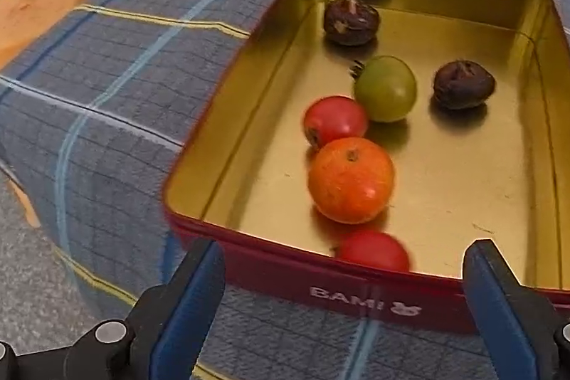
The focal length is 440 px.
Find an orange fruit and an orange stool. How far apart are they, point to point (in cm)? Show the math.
Orange fruit: at (349, 173), depth ≈ 18.7 cm
Orange stool: at (29, 8), depth ≈ 66.7 cm
Difference across the image ≈ 66.0 cm
Depth difference = 66.7 - 18.7 = 48.0 cm
Distance = sqrt(difference across the image^2 + depth difference^2) = sqrt(66.0^2 + 48.0^2) = 81.6 cm
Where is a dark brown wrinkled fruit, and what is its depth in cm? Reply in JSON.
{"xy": [465, 86], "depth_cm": 24.3}
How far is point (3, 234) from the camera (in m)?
0.83
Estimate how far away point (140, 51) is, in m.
0.30
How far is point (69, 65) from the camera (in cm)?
28.8
